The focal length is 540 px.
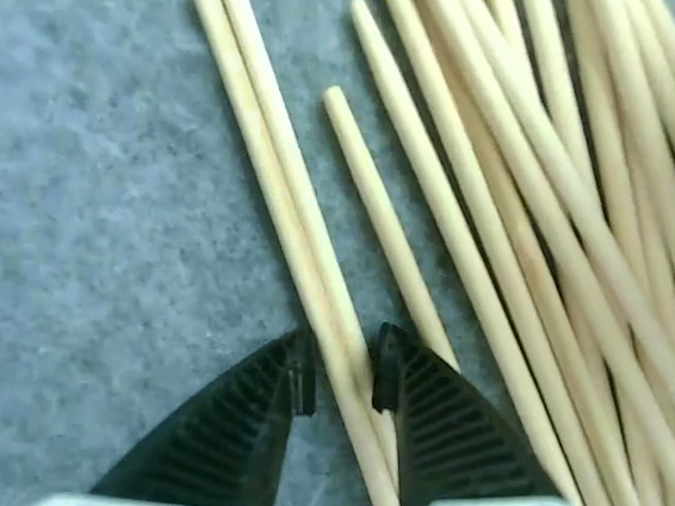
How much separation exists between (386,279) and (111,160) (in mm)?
68

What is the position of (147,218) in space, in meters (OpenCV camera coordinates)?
(-0.043, -0.008, 0.122)

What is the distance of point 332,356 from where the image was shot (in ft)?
0.397

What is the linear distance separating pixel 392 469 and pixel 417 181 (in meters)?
0.066

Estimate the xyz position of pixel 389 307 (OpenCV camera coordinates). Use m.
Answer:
(0.012, 0.013, 0.124)

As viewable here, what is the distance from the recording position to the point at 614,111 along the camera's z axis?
0.119 metres

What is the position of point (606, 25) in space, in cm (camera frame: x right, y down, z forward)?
(5.8, -4.9, 11.4)

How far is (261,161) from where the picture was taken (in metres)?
0.119

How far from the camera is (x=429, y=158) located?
0.119 metres

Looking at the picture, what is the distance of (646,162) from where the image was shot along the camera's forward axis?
0.117 metres

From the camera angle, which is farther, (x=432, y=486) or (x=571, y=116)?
(x=571, y=116)

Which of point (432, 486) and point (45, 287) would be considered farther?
point (45, 287)

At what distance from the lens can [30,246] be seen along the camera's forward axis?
0.397 feet

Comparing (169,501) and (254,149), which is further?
(254,149)

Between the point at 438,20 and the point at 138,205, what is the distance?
0.079 meters

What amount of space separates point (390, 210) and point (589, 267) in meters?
0.046

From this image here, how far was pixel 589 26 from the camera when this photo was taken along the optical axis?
11.7cm

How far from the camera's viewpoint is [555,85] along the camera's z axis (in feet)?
0.393

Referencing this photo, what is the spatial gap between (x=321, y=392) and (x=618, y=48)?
100 mm

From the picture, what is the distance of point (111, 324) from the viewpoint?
12.2cm

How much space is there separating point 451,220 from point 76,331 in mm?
87
